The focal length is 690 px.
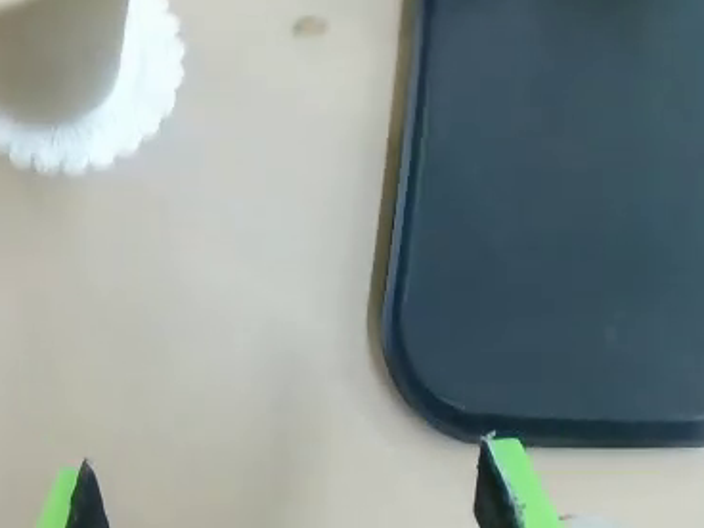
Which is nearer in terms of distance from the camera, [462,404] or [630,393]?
[462,404]

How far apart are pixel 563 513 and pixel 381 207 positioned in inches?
7.29

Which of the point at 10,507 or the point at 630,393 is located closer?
the point at 10,507

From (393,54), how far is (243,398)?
0.17 meters

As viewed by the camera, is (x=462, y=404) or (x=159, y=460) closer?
(x=159, y=460)

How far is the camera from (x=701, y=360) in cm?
36.4

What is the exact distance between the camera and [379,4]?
312mm

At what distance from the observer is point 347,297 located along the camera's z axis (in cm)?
30.2

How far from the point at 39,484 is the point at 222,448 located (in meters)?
0.08

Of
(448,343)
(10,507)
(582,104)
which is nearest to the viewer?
(10,507)

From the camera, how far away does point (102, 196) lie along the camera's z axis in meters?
0.27

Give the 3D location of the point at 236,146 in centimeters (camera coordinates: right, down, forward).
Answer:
(-4.9, -5.0, 28.9)

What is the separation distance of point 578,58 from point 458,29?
0.07 metres

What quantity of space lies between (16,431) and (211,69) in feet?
0.57

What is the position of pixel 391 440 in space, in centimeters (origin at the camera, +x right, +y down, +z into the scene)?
(1.8, 8.0, 30.7)

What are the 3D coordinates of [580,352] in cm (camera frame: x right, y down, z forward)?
(11.6, 4.5, 33.8)

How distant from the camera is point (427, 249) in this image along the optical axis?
0.31 m

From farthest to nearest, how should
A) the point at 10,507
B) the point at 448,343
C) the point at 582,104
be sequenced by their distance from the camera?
the point at 582,104
the point at 448,343
the point at 10,507

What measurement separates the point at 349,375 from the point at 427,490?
69mm

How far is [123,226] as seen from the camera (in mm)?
273

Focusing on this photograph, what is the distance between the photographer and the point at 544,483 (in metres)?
0.33

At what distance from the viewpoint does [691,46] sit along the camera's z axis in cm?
37.5

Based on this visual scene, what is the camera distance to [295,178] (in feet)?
0.97
